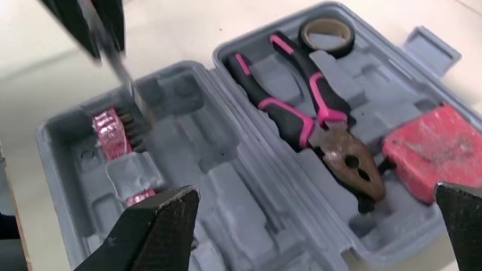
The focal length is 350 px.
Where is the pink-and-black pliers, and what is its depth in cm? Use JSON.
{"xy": [317, 127], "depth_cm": 22.7}
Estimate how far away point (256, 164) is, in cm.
20.9
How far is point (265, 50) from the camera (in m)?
0.27
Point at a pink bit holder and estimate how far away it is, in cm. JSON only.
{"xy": [112, 127], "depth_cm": 22.9}
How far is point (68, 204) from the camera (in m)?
0.20
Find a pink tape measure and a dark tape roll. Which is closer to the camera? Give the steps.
Pink tape measure: at (439, 152), depth ≈ 20.3 cm
Dark tape roll: at (328, 35), depth ≈ 27.9 cm
Depths: 20.3 < 27.9
Answer: pink tape measure
